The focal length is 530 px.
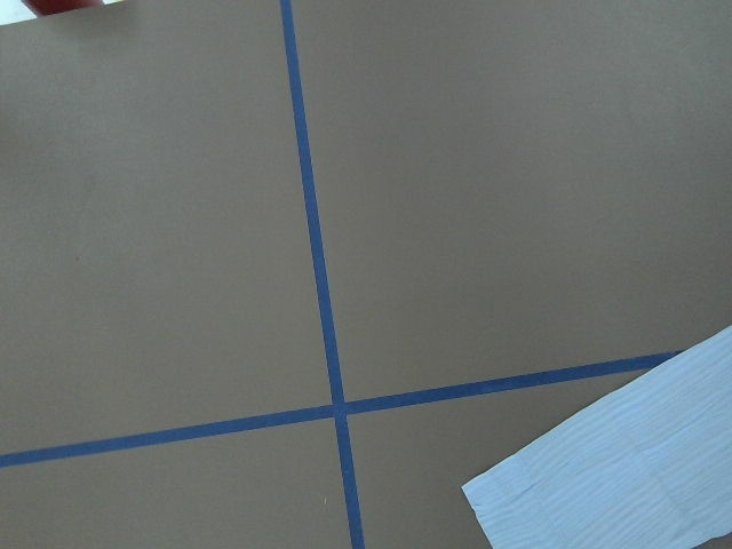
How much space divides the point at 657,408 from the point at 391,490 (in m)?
0.215

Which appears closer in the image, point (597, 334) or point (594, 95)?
point (597, 334)

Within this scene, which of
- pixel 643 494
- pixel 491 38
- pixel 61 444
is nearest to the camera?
pixel 643 494

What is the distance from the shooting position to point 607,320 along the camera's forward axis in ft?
1.392

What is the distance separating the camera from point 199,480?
16.74 inches

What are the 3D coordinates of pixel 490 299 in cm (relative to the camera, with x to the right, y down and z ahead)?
(10.1, 1.7, 43.3)

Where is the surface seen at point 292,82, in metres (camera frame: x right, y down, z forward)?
(-0.066, -0.174, 0.476)

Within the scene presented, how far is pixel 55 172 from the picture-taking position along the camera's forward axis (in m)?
0.478

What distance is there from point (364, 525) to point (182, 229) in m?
0.286

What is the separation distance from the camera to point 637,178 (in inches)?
17.37

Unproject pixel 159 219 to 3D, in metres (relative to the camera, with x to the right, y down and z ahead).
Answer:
(-0.180, -0.051, 0.464)

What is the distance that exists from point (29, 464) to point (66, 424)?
4.4 cm

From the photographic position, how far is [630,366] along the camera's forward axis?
0.418m

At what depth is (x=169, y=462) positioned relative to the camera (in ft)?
1.408

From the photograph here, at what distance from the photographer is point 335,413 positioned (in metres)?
0.427

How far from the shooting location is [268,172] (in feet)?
1.523

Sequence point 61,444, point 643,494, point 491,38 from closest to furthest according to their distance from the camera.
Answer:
point 643,494
point 61,444
point 491,38

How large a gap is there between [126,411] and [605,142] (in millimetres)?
458

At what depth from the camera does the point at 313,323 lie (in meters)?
0.440

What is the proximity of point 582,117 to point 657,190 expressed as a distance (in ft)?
0.284

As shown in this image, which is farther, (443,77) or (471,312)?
(443,77)

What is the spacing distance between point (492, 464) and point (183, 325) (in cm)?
27.5

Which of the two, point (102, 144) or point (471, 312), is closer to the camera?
point (471, 312)
